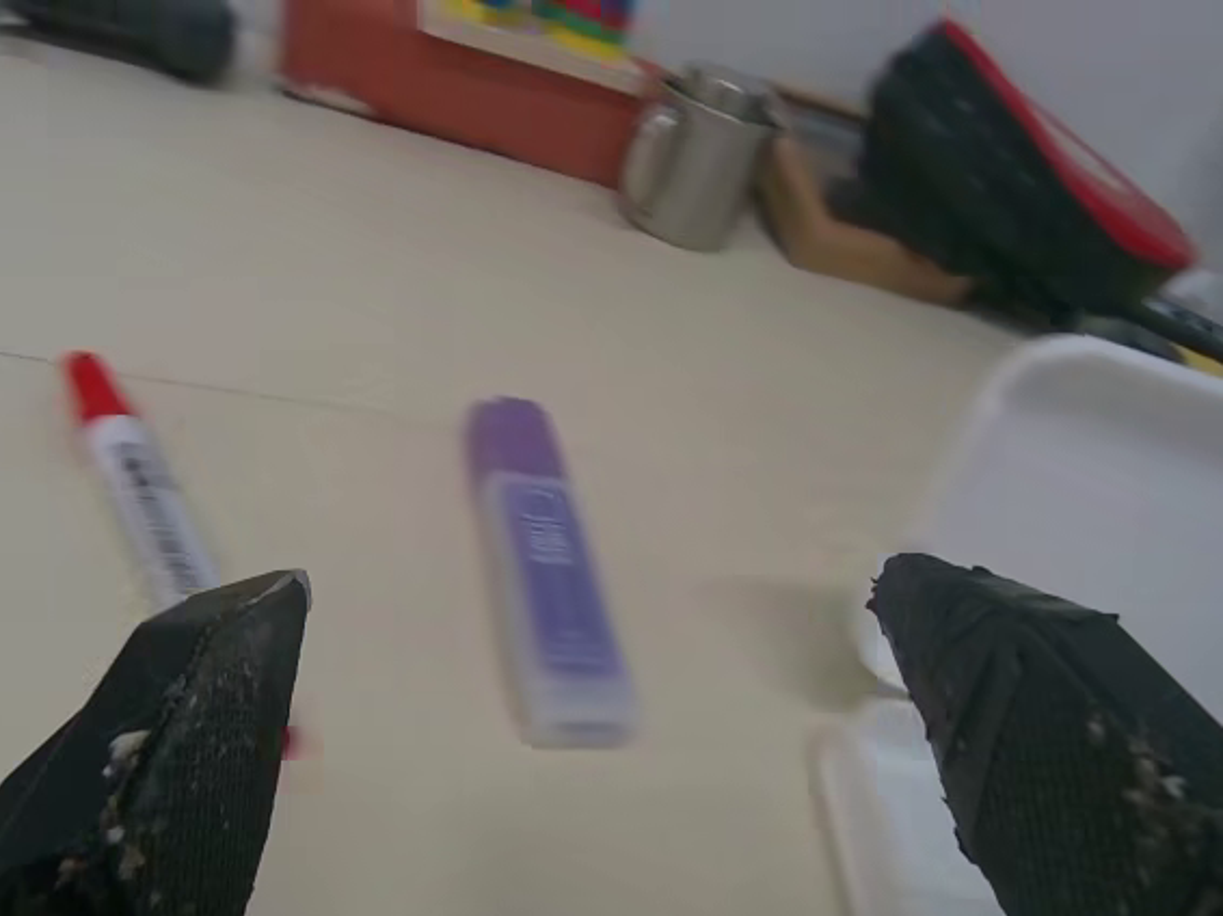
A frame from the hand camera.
<question>Give your best guess for how wide the purple marker seen at column 549, row 567 is.</question>
<answer>Approximately 2.7 cm</answer>
<question>Depth to the red marker seen at column 143, row 500, please.</question>
<answer>Approximately 20.3 cm</answer>
<question>What's the as-the-crow-flies distance from the purple marker seen at column 549, row 567 to the red marker seen at column 143, row 500?</question>
<answer>Approximately 9.9 cm</answer>
<question>Checking: how far is the purple marker seen at column 549, row 567 from my camera right now?</question>
<answer>Approximately 21.6 cm</answer>
